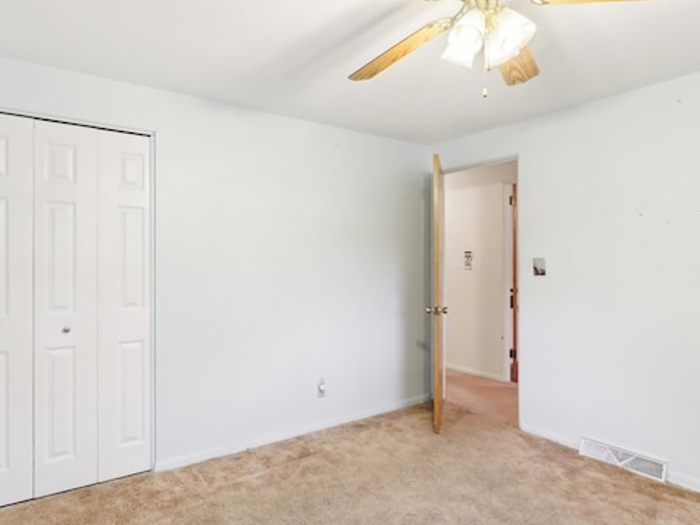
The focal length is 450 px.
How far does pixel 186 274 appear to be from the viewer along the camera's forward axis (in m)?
2.81

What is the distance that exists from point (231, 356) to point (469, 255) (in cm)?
332

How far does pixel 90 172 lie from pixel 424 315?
2.93 m

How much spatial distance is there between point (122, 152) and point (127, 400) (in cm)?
149

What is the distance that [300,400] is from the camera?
132 inches

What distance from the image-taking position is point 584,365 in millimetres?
3121

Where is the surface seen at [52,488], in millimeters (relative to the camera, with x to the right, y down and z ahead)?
(-1642, 1246, 2383)

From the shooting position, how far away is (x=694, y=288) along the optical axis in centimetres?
264

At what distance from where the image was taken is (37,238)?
2341 mm

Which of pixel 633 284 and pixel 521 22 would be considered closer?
pixel 521 22

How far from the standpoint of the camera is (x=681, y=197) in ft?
8.82

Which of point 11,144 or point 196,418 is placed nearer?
point 11,144

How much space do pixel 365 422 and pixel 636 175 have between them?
2.56 m

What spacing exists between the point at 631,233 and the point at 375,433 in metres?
2.20

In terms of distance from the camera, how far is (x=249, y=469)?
9.09ft

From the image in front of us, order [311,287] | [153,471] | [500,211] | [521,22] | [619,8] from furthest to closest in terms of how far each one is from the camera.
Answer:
[500,211] → [311,287] → [153,471] → [619,8] → [521,22]

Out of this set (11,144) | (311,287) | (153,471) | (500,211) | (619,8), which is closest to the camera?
(619,8)

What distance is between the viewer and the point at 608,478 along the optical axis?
2737 mm

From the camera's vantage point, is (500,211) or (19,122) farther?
(500,211)

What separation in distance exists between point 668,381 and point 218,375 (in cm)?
276

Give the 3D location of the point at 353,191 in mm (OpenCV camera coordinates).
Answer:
(22, -582, 3680)

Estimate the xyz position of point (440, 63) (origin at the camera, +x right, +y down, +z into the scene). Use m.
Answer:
(0.47, -1.05, 2.39)

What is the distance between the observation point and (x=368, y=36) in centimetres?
207
